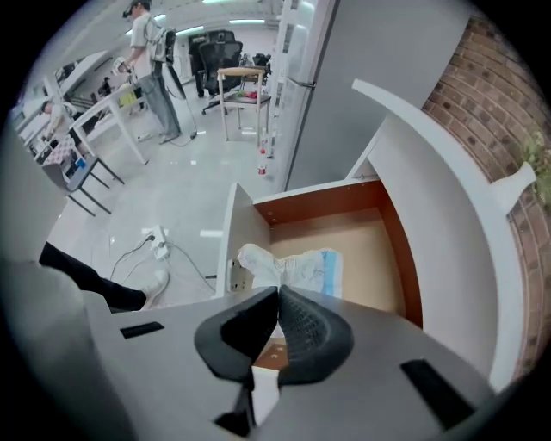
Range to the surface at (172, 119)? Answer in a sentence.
The distance from the camera to the surface at (172, 119) comes out to 110.3 centimeters.
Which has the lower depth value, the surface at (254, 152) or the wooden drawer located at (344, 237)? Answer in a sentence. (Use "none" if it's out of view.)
Of the surface at (254, 152) and the wooden drawer located at (344, 237), the shallower in depth is the wooden drawer located at (344, 237).
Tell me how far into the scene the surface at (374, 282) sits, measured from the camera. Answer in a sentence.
Looking through the camera, the surface at (374, 282) is about 21.4 centimeters away.
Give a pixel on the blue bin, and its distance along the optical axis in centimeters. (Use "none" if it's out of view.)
none
